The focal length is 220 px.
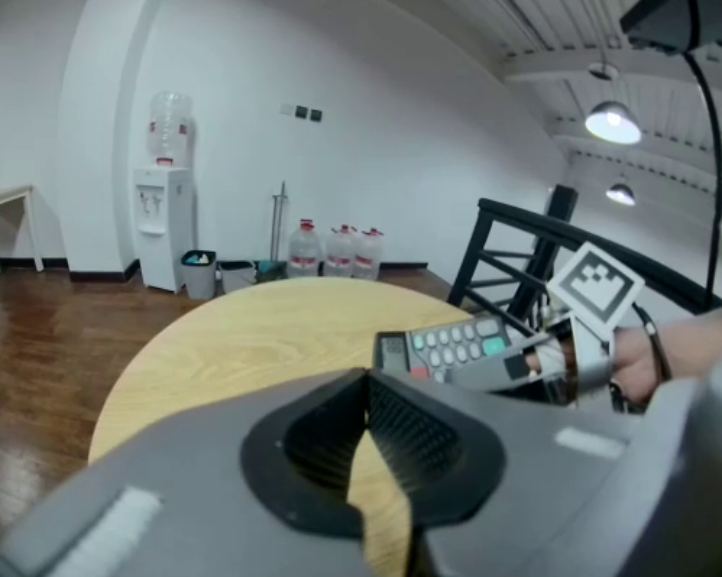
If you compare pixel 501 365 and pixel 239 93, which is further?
pixel 239 93

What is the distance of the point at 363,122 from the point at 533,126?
9.656ft

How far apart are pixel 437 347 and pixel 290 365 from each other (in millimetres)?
164

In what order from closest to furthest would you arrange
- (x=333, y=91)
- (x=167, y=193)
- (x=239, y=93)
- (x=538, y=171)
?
(x=167, y=193) < (x=239, y=93) < (x=333, y=91) < (x=538, y=171)

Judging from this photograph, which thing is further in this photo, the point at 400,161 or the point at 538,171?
the point at 538,171

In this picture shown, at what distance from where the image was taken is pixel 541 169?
9.443 ft

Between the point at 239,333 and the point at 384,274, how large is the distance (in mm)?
2136

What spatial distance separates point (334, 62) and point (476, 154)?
1.863 metres

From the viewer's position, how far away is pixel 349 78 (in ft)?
4.137

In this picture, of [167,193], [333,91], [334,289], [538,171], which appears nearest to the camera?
[334,289]

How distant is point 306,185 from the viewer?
160.0cm

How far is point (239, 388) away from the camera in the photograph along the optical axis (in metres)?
0.195

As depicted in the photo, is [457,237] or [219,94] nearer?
[219,94]

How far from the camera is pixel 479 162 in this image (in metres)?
2.211

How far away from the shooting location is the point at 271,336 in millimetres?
272

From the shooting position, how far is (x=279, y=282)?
0.384 meters

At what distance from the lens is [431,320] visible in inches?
15.01

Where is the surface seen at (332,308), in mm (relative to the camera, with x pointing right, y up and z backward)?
(-47, -33, -356)

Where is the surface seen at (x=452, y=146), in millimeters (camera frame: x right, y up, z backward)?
(983, 1494, -1944)

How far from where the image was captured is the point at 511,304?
1551 millimetres

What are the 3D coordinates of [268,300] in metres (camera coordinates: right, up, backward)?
(-0.147, -0.020, -0.334)

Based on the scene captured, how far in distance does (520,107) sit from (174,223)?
13.364ft

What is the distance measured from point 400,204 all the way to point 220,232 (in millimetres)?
1644
